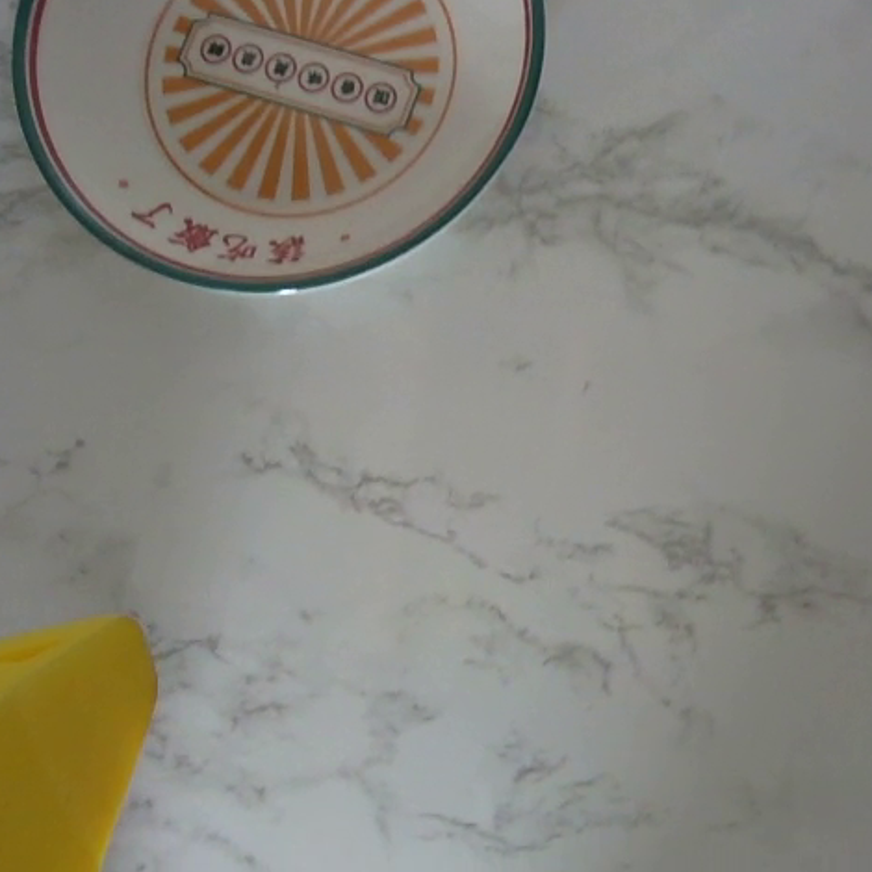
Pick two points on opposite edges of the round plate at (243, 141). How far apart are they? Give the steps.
Actual size ≈ 18.0 cm
Edges: (28, 142), (512, 142)
Size in the image = 512 - 28 = 484 px
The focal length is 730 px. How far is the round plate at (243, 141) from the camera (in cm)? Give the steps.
Distance = focal length * actual size / size in the image = 730 * 18.0 / 484 = 27.1 cm
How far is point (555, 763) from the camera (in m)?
0.256
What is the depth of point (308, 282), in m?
0.258
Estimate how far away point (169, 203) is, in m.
0.275
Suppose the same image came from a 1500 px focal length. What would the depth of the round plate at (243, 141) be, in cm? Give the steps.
Distance = focal length * actual size / size in the image = 1500 * 18.0 / 484 = 55.8 cm
